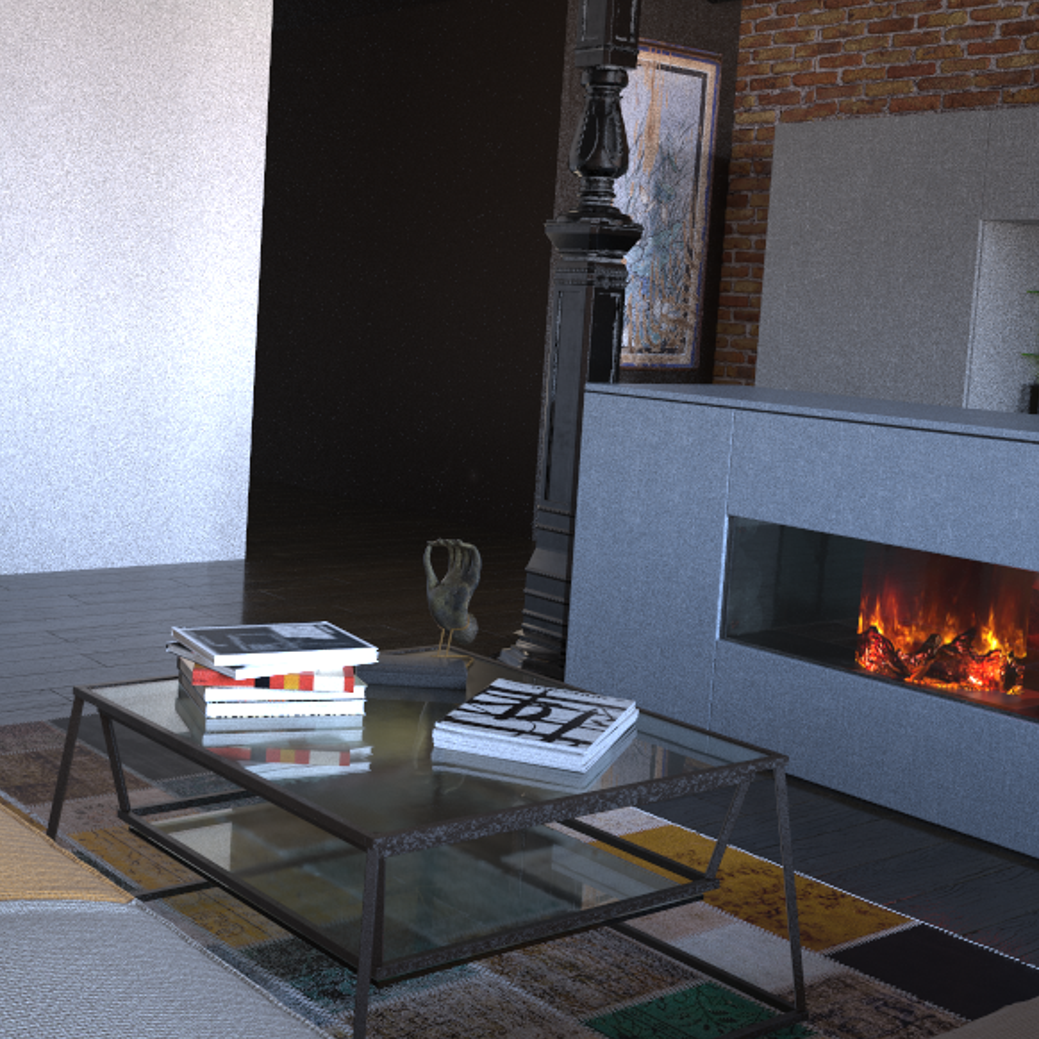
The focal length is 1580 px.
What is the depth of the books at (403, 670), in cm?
263.6
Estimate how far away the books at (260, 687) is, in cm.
245.2
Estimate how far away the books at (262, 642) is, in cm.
244.4
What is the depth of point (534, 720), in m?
2.32
